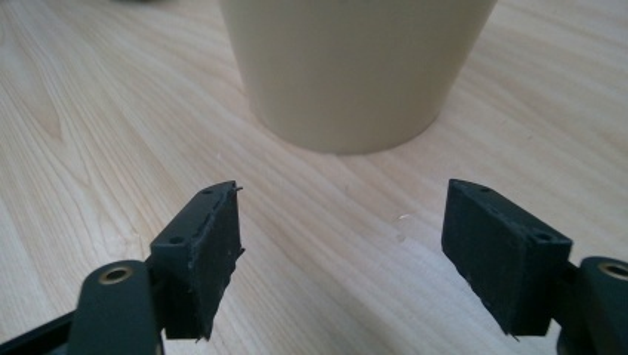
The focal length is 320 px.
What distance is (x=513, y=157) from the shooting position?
0.18 metres

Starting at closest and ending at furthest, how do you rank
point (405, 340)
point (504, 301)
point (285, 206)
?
point (504, 301), point (405, 340), point (285, 206)

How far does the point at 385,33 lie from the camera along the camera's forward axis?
0.12 metres

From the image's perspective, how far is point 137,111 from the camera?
0.21 m

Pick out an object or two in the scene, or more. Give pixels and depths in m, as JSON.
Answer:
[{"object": "beige container", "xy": [356, 76], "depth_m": 0.141}]

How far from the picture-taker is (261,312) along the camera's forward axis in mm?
141

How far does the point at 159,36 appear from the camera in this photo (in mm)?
263

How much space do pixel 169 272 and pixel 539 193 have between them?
0.591 feet

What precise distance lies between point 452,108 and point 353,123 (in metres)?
0.08

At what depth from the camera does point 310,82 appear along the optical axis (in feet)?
0.48

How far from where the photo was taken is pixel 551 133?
18.9 centimetres

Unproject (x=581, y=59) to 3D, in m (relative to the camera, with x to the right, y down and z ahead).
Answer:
(0.190, -0.083, 0.226)

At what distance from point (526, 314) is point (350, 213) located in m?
0.10

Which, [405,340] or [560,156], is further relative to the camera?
[560,156]

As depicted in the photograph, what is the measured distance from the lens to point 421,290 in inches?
5.63

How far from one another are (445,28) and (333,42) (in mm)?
46

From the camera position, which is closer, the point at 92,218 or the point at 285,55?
the point at 285,55

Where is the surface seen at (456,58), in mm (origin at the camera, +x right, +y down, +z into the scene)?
(68, -56, 152)
